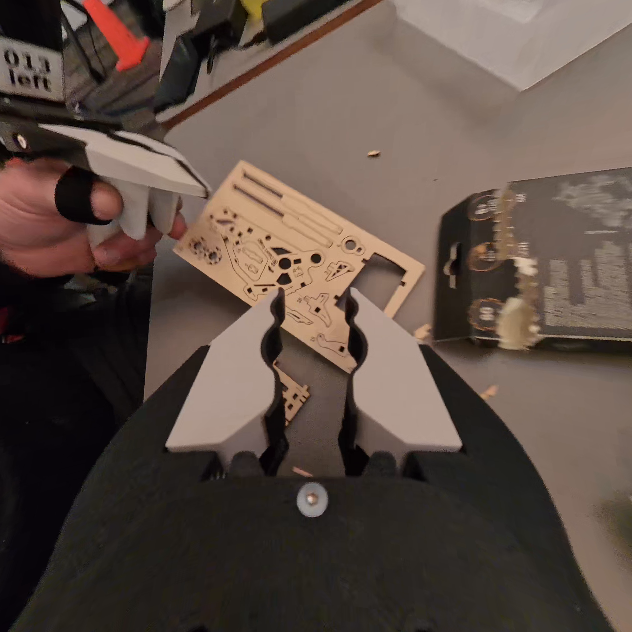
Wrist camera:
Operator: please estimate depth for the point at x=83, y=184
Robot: Close to 0.164 m.
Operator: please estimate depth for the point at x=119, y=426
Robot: Close to 0.243 m.
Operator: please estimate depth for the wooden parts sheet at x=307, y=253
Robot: Close to 0.192 m.
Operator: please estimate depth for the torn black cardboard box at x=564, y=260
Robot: Close to 0.133 m.
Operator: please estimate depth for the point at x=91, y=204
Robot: Close to 0.166 m.
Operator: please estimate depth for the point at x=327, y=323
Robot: Close to 0.187 m.
